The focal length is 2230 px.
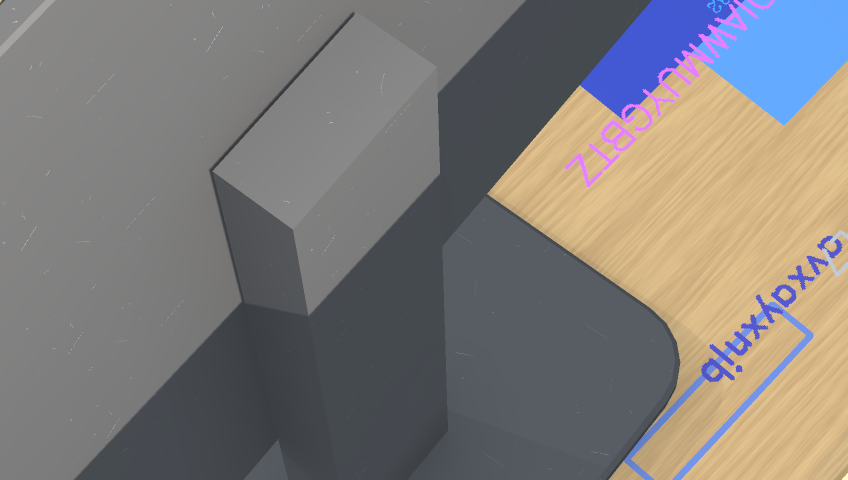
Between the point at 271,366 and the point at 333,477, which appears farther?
the point at 333,477

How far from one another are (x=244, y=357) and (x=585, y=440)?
0.186 metres

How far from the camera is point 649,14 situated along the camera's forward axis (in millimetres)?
868

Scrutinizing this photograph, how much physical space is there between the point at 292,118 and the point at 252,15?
0.139 ft

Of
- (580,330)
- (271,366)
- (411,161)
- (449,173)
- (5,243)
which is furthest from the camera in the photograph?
(580,330)

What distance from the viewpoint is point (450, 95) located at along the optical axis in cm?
65.6

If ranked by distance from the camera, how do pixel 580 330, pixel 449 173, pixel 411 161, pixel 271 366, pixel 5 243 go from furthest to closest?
1. pixel 580 330
2. pixel 449 173
3. pixel 271 366
4. pixel 411 161
5. pixel 5 243

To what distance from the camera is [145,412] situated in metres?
0.599

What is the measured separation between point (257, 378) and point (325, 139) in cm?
14.5

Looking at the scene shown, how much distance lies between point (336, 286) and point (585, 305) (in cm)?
24.2

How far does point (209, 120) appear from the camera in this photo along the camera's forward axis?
20.36 inches

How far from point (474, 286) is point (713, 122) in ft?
0.382

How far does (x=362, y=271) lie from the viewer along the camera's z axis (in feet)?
1.942

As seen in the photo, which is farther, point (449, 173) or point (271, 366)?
point (449, 173)

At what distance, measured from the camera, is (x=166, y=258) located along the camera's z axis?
1.790ft

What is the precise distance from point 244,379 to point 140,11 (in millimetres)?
217

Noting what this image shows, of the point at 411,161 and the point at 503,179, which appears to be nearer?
the point at 411,161

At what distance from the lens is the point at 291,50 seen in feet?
1.750

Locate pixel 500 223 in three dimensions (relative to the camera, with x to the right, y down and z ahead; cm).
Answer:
(2.8, -0.6, 82.2)

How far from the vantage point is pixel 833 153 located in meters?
0.842

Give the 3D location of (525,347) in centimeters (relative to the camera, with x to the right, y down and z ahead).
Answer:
(3.7, 3.9, 80.2)

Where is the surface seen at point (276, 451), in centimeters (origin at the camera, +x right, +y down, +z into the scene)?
(-5.2, 7.5, 78.8)

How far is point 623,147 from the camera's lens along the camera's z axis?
84.5 centimetres
